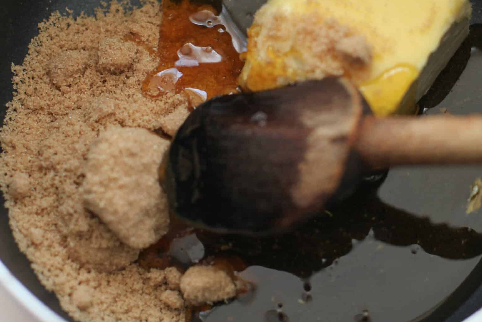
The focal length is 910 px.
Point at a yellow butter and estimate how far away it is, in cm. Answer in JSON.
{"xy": [359, 21], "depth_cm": 25.1}
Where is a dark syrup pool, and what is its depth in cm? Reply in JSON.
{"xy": [368, 231], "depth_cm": 26.3}
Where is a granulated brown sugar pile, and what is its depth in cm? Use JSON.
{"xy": [115, 158], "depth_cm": 24.3}
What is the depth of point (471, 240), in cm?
26.2
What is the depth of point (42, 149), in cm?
26.0
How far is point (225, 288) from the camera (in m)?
0.252
